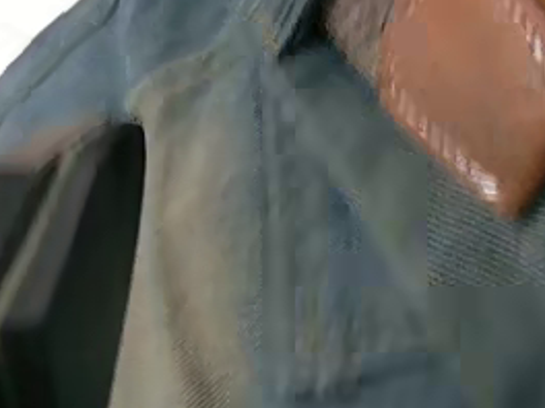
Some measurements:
the spot at pixel column 180, row 270 range from camera = 7 inches
additional distance the spot at pixel column 420, row 273 beyond the spot at pixel column 69, row 184 = 2 inches
the spot at pixel column 420, row 273 ↔ the spot at pixel column 506, row 149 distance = 1 inch
est. distance the spot at pixel column 465, row 102 to the spot at pixel column 69, row 184 = 3 inches
d(the spot at pixel column 180, row 270, the spot at pixel column 438, row 42) = 3 inches
measured depth of the spot at pixel column 506, row 149 = 5 inches
